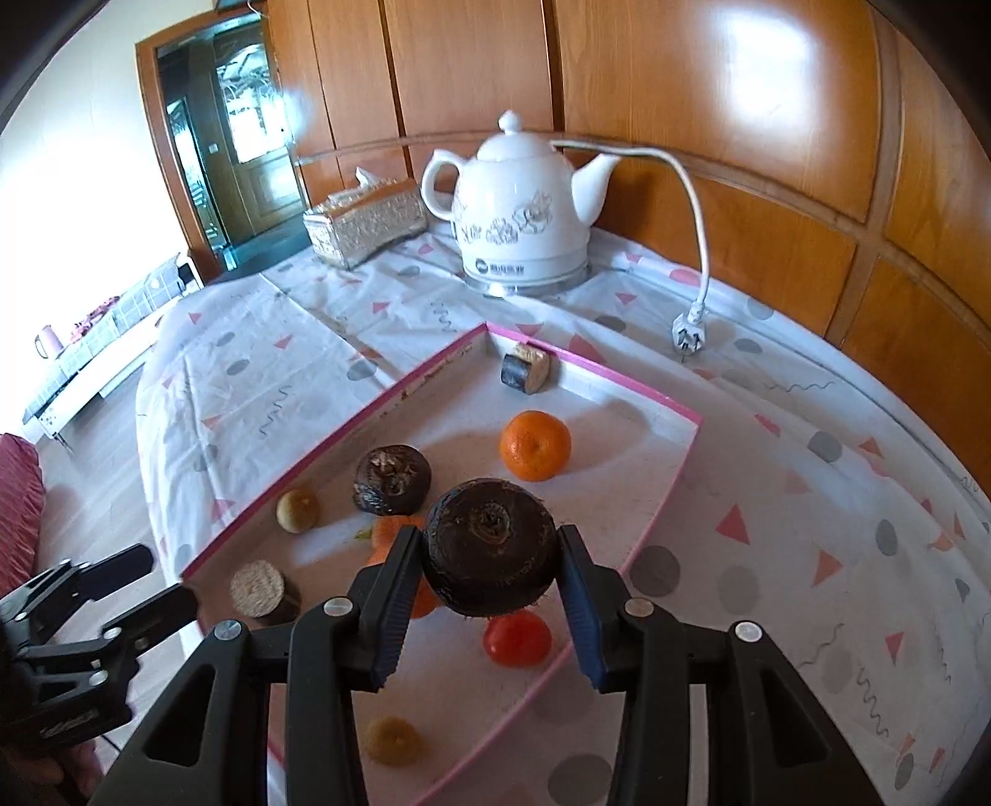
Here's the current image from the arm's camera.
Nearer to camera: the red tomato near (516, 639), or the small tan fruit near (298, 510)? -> red tomato
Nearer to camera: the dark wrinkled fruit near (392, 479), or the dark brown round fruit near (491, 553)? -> dark brown round fruit
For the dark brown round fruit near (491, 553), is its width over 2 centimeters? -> Yep
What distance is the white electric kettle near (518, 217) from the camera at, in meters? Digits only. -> 0.319
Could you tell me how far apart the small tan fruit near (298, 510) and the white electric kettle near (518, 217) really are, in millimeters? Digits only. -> 309
